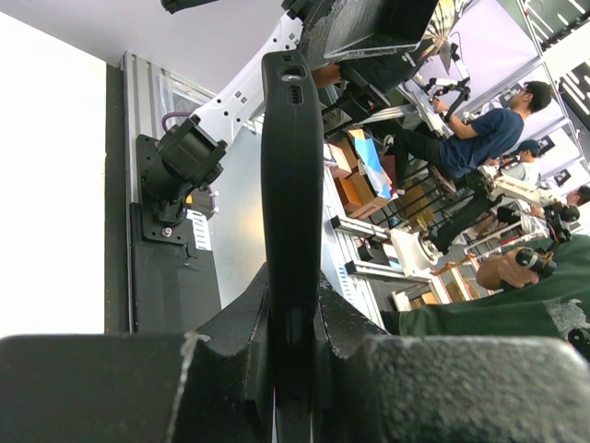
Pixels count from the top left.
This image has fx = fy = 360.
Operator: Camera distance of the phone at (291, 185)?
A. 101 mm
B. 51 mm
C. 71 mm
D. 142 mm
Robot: C. 71 mm
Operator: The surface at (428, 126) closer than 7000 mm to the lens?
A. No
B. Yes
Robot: B. Yes
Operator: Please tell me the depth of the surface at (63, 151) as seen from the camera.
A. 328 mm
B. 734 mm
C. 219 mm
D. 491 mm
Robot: D. 491 mm
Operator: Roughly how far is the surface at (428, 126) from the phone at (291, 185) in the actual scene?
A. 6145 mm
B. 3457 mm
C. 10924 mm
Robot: B. 3457 mm
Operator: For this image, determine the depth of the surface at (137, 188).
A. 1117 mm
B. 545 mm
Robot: B. 545 mm
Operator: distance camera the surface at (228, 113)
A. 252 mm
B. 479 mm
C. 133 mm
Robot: B. 479 mm
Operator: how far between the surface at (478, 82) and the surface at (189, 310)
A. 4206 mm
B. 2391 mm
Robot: A. 4206 mm
